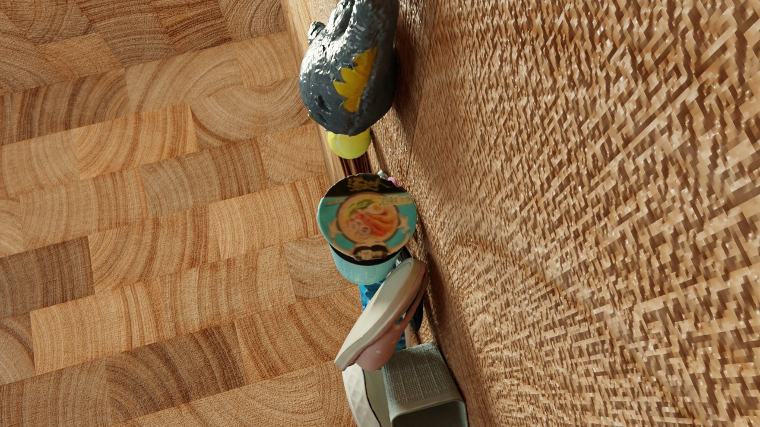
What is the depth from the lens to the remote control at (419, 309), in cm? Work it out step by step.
Opposite edges: (404, 247), (420, 328)
True span across the view ~ 11.3 cm
Apparent span = sqrt((420 - 404)**2 + (328 - 247)**2) = 83 px
Focal length ~ 540 px
Distance = focal length * true span / apparent span = 540 * 11.3 / 83 = 73.5 cm
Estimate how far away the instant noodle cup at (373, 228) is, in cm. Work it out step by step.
Opposite edges: (367, 173), (367, 285)
True span across the view ~ 13.5 cm
Apparent span = 285 - 173 = 112 px
Distance = focal length * true span / apparent span = 540 * 13.5 / 112 = 65.1 cm
